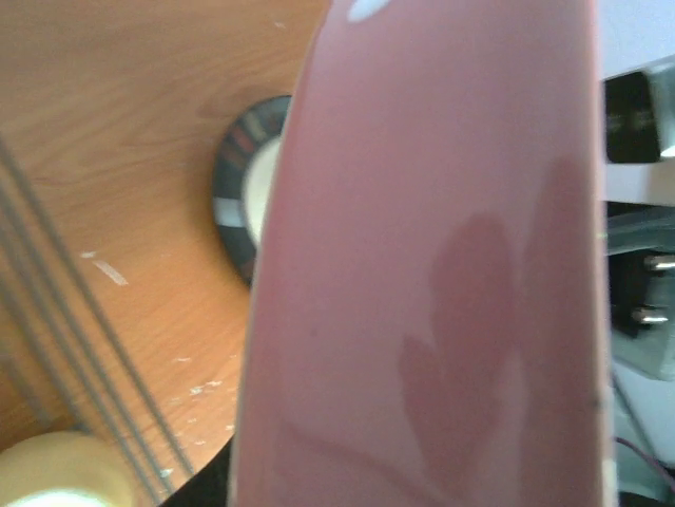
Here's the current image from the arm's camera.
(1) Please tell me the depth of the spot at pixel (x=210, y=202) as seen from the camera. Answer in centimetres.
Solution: 34.9 centimetres
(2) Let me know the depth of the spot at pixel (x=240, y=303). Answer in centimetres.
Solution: 34.5 centimetres
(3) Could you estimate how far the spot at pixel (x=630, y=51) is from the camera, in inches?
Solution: 18.5 inches
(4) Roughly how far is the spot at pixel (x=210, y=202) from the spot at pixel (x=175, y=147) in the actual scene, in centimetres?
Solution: 5.3 centimetres
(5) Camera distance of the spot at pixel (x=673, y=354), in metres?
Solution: 0.163 metres
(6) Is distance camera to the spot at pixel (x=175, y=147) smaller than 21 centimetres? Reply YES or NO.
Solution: NO
